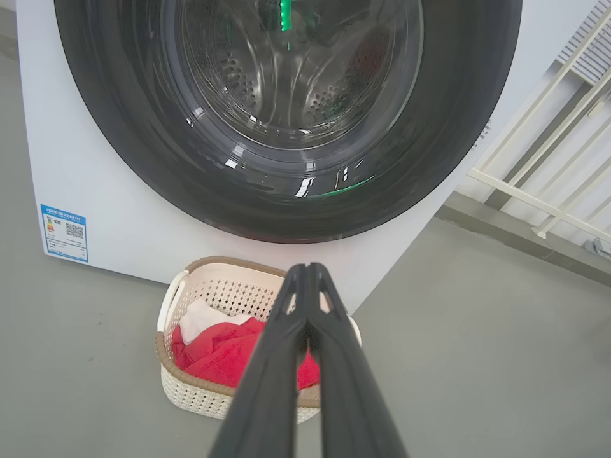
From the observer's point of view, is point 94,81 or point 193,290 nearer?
point 94,81

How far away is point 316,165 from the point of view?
1.535 ft

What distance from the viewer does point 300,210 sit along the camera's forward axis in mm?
461

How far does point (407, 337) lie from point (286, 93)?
680mm

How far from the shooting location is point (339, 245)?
0.517m

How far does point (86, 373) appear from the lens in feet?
1.398

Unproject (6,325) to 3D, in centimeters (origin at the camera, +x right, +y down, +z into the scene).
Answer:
(-42.9, 13.7, 42.2)

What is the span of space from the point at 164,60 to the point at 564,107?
1.554 m

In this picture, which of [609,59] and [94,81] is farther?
[609,59]

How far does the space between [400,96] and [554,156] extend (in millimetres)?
1421

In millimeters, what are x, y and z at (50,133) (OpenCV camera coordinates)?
(-340, -128, 410)

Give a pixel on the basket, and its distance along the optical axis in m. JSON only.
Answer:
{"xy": [198, 289], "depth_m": 0.535}

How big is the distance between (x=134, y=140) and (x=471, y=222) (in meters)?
1.517

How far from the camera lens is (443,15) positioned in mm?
334

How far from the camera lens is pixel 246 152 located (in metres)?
0.444

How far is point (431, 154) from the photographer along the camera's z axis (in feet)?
1.387

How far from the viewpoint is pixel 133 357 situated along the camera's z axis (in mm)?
471

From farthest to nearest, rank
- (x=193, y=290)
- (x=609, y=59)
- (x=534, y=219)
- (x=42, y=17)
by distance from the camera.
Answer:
(x=534, y=219), (x=609, y=59), (x=193, y=290), (x=42, y=17)
